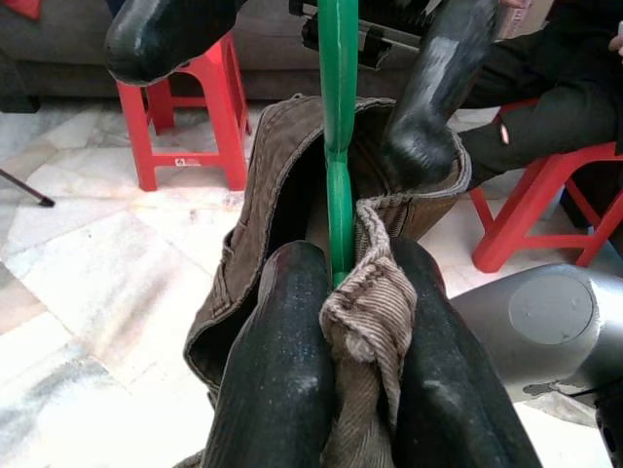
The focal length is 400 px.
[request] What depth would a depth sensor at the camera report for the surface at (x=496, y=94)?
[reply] Around 89.6 cm
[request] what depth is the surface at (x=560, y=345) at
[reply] Around 24.8 cm
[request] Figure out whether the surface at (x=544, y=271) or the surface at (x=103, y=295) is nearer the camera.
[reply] The surface at (x=544, y=271)
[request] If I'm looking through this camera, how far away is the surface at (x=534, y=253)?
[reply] Around 113.2 cm
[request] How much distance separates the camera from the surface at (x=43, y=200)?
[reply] Around 111.1 cm
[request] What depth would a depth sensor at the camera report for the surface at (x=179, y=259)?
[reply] Around 105.8 cm
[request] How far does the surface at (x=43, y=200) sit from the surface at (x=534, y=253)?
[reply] Around 143.1 cm
